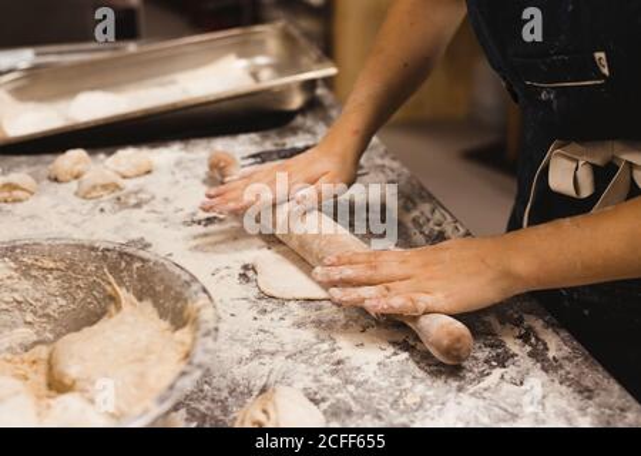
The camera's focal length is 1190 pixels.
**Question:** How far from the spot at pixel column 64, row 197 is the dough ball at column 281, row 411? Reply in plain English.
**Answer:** Roughly 0.61m.

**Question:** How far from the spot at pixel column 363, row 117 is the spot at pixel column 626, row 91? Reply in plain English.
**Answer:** Roughly 0.42m.

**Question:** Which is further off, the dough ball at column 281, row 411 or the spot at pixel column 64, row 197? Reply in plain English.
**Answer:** The spot at pixel column 64, row 197.

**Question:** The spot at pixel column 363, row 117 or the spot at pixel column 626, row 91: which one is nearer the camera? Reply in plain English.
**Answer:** Should be the spot at pixel column 626, row 91.

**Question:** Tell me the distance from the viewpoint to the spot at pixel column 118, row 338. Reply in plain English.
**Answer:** 1.17m from the camera.

